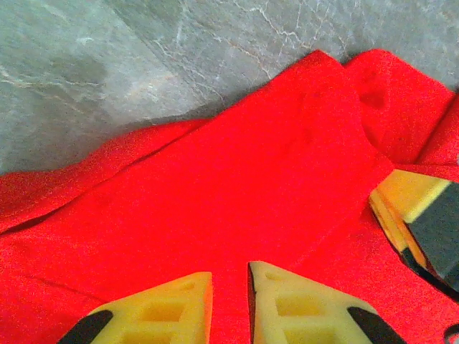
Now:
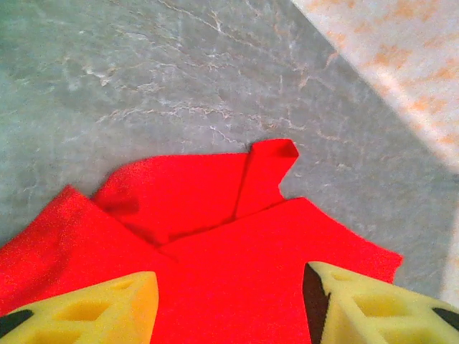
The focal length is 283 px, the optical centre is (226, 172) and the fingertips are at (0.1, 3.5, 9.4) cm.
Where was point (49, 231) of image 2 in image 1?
[293, 95]
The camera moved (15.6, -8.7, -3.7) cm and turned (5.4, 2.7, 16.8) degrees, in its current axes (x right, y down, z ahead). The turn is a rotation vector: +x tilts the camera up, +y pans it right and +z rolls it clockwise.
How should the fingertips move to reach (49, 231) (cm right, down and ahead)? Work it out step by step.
Match in image 1: (293, 95)
Lens distortion: small
Without the rotation = (293, 95) rotated by (-5.4, -2.7, -16.8) degrees = (257, 110)
Disparity in x = 257 - 49 = 208 px
Pixels from centre = 257 - 226 = 31 px
Depth = (focal length * move right - pixels from centre * move ahead) / disparity = (283 * 15.6 - 31 * (-3.7)) / 208 = (4414.8 - (-114.7)) / 208 = 4529.5 / 208 = 21.8 cm
Right of the camera = (x - centre x) * depth / focal length = (49 - 226) * 21.8 / 283 = -13.6 cm
Down from the camera = (y - centre y) * depth / focal length = (231 - 172) * 21.8 / 283 = 4.5 cm
Offset = (right, down, depth) - fingertips = (-13.6, 4.5, 21.8) - (0.1, 3.5, 9.4) = (-13.7, 1.0, 12.4) cm
Would closing now pinch that exact spot? no
